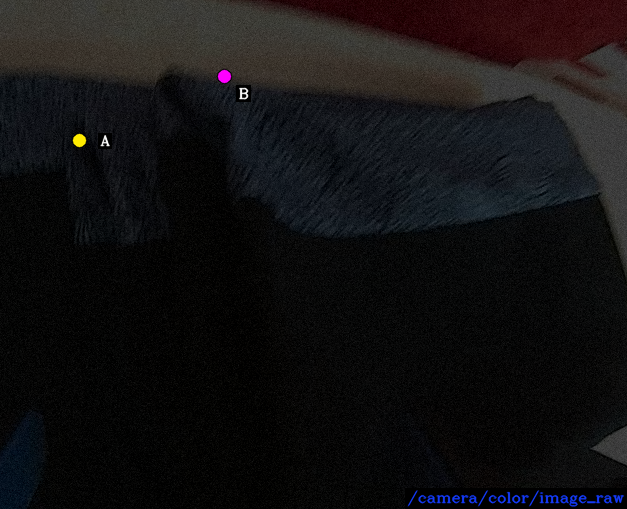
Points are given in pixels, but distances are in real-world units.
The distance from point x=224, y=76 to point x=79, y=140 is 8 cm.
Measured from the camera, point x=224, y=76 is 22 cm away.
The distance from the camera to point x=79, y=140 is 17 cm.
